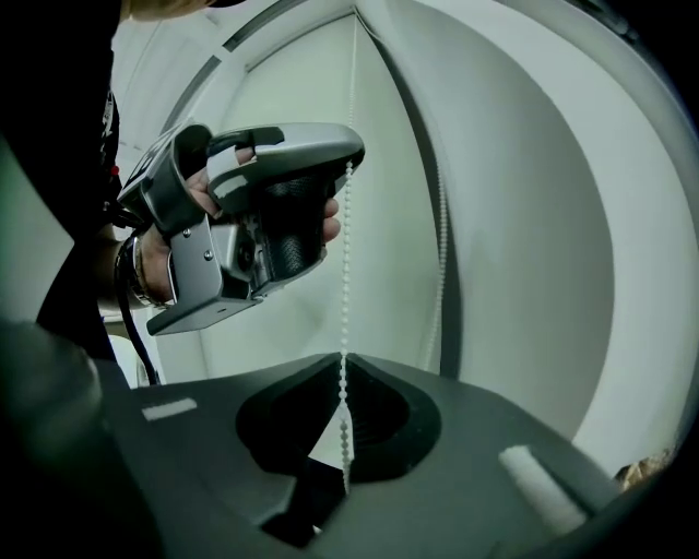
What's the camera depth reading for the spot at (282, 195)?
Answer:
I'd say 10.5 centimeters.
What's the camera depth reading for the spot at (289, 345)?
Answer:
I'd say 26.3 centimeters.
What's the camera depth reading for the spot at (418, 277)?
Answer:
I'd say 19.5 centimeters.
